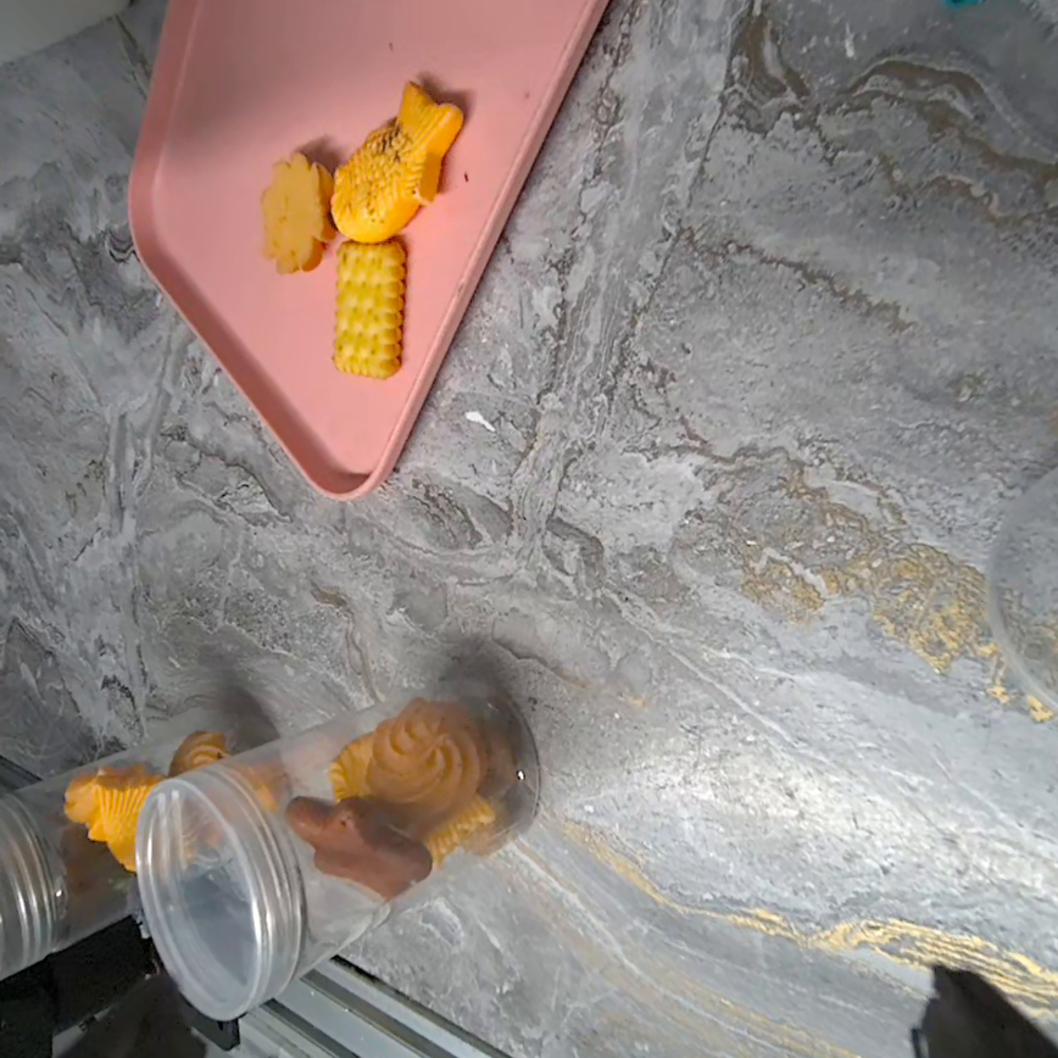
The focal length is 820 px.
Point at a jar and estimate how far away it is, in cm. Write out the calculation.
Pixel: (296, 841)
Edge pixels: (278, 740), (387, 916)
Span in pixels = sqrt((387 - 278)^2 + (916 - 740)^2) = 207 px
Physical span: about 6.1 cm
Distance = focal length * physical span / span in pixels = 820 * 6.1 / 207 = 24.2 cm
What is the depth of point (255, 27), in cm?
35.0
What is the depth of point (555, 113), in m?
0.263
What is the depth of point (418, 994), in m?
0.366
